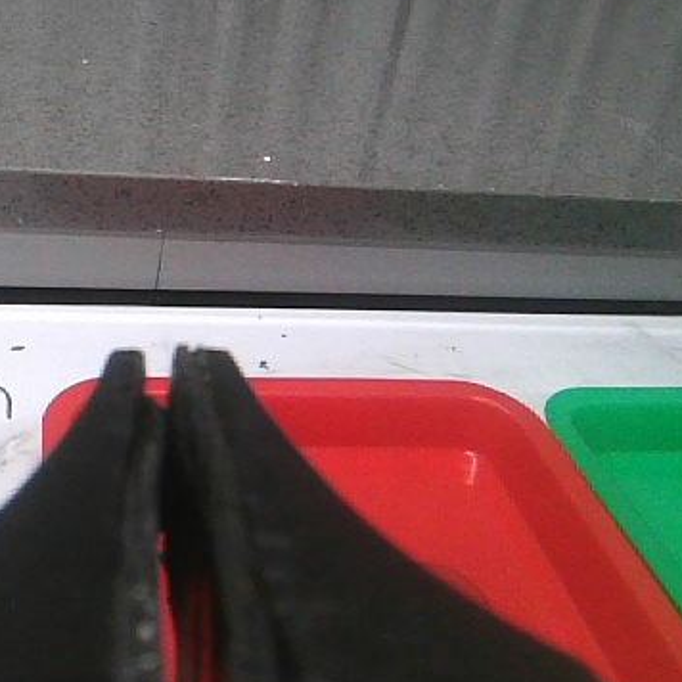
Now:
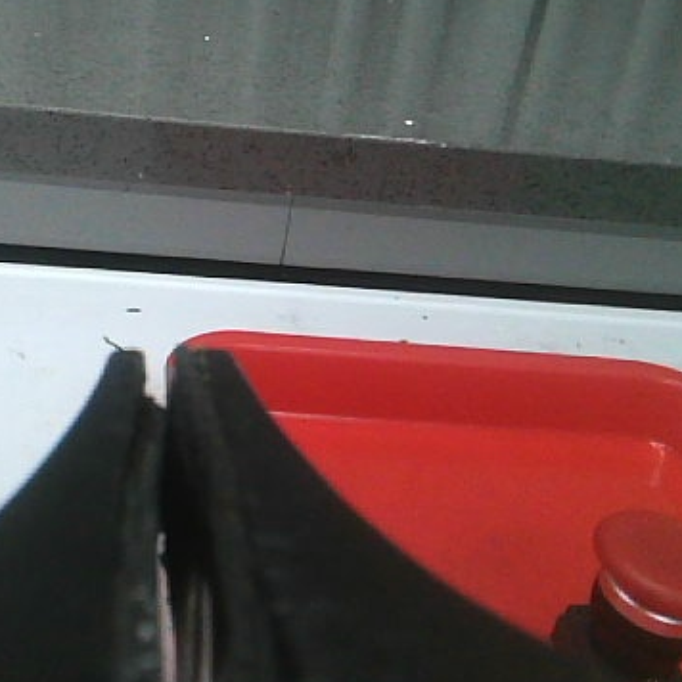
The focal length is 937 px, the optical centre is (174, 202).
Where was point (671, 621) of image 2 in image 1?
hidden
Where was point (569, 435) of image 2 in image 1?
[398, 450]
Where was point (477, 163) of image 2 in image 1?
[327, 198]
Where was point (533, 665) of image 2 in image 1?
on the gripper
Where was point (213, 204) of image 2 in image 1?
[90, 241]
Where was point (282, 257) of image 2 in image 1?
[157, 282]
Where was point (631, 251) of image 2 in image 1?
[464, 265]
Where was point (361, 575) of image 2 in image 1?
on the gripper
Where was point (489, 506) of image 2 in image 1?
hidden
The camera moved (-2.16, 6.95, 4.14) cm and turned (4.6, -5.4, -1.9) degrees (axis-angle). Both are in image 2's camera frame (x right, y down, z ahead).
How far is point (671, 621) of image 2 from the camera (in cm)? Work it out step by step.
Same point in image 1: hidden, so can't triangulate
Depth by eye: about 25.0 cm
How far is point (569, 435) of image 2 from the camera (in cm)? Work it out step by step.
Same point in image 1: (398, 450)
Lens distortion: small
Corrected for the turn = (398, 450) rotated by (-4.6, 5.4, 1.9) degrees = (491, 550)
Parallax in y = 550 - 435 = 115 px
Pixels from centre = 550 - 202 = 348 px
Depth = (focal length * move down - pixels from centre * move ahead) / parallax = (937 * 6.95 - 348 * 4.14) / 115 = (6512.15 - 1440.72) / 115 = 5071.43 / 115 = 44.1 cm
